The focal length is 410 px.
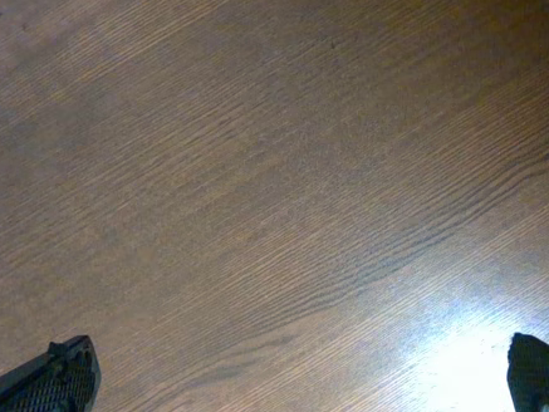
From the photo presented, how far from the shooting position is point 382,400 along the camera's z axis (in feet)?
1.093

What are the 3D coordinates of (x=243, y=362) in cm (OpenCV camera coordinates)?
(-2.5, 12.9, 33.6)

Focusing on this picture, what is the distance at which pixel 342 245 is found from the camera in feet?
1.123

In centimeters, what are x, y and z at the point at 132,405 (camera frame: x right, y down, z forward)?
(-11.5, 16.2, 33.5)

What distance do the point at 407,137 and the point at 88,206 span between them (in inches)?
10.88

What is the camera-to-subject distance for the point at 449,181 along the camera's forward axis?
345 millimetres

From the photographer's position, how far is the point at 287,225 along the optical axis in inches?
13.54

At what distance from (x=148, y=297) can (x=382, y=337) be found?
7.77 inches

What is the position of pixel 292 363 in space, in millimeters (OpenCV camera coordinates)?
(15, 131, 336)

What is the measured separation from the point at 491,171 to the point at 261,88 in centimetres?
21.2

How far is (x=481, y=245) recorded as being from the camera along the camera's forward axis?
1.119 feet

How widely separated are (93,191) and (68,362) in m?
0.285

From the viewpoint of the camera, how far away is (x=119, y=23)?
0.356 meters

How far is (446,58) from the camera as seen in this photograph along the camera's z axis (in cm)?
35.3

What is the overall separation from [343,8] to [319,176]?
0.496ft

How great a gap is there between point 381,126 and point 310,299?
6.30 inches

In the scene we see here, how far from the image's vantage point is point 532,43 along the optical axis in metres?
0.353

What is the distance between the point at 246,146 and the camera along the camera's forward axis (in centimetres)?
34.9
